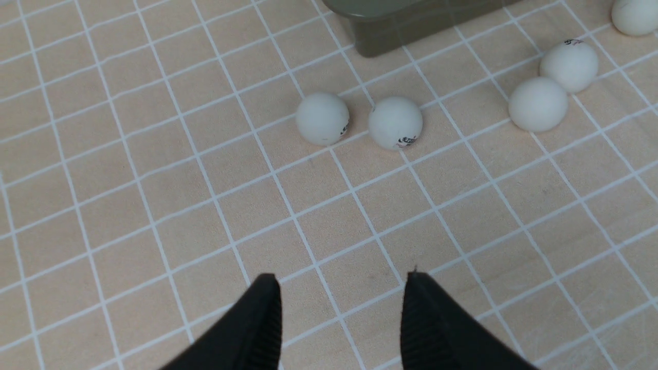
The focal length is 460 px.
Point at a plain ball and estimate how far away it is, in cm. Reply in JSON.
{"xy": [636, 23], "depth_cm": 36.7}
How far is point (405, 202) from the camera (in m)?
0.341
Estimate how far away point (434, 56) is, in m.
0.388
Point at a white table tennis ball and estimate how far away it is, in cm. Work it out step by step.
Position in the image: (323, 113)
Edges: (295, 118), (348, 118)
Size in the image = 348 − 295 = 53 px
Real size ≈ 3.9 cm
Distance from the camera = focal length × real size / size in the image = 460 × 3.9 / 53 = 33.8 cm
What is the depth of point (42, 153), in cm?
36.7
